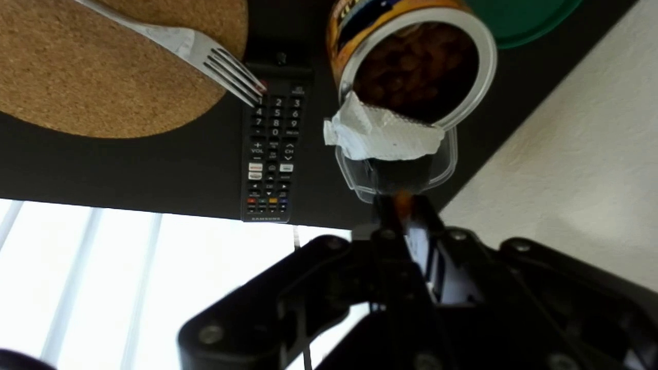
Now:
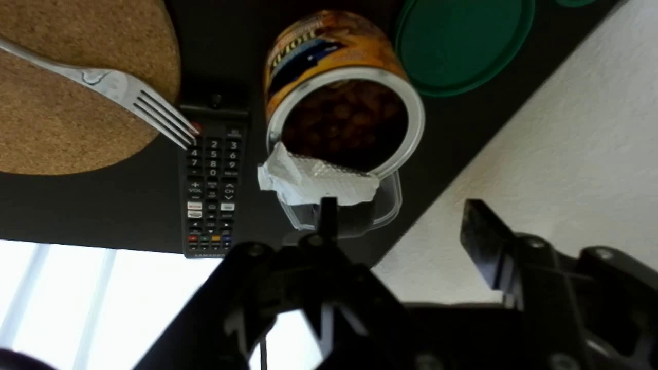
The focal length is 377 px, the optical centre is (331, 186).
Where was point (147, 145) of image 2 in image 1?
[213, 106]
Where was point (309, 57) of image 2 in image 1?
[383, 3]
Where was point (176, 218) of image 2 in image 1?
[237, 180]
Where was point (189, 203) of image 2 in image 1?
[250, 164]
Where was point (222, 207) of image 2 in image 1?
[281, 168]
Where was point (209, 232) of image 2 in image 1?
[268, 194]
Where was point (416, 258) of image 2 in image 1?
[466, 221]
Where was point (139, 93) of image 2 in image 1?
[209, 52]
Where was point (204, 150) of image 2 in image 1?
[269, 109]
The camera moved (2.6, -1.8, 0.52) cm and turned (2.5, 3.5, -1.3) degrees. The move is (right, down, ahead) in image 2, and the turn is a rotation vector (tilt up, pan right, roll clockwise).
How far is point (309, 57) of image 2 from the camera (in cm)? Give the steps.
Match in image 1: (383, 3)
Lens distortion: small
Without the rotation = (383, 3) rotated by (-2.5, -3.5, 1.3) degrees = (363, 25)
Disparity in x = 363 − 309 = 54 px
Pixels from centre = 363 − 331 = 32 px
Depth = (focal length × move right − pixels from centre × move ahead) ÷ disparity = (377 × 2.6 − 32 × 0.52) ÷ 54 = (980.2 − 16.64) ÷ 54 = 963.56 ÷ 54 = 17.8 cm
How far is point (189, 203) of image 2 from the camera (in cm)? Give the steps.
Match in image 1: (250, 164)
Lens distortion: small
Without the rotation = (250, 164) rotated by (-2.5, -3.5, 1.3) degrees = (226, 178)
Disparity in x = 226 − 189 = 37 px
Pixels from centre = 226 − 331 = -105 px
Depth = (focal length × move right − pixels from centre × move ahead) ÷ disparity = (377 × 2.6 − (-105) × 0.52) ÷ 37 = (980.2 − (-54.6)) ÷ 37 = 1034.8 ÷ 37 = 28.0 cm
